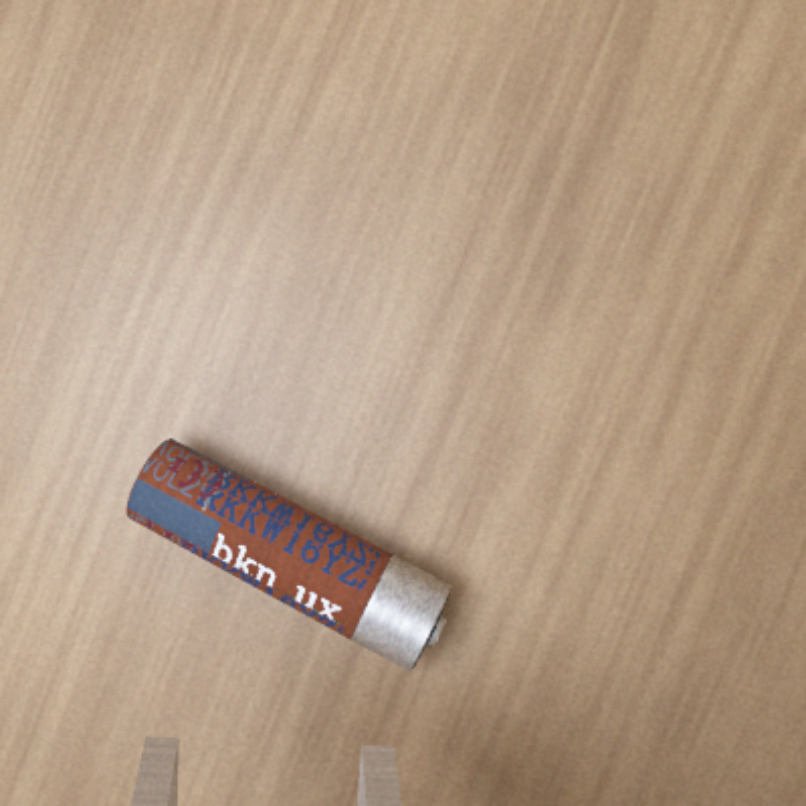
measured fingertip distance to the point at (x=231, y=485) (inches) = 1.8
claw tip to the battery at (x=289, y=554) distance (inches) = 1.4
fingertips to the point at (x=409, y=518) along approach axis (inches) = 1.8
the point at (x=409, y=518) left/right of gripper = right
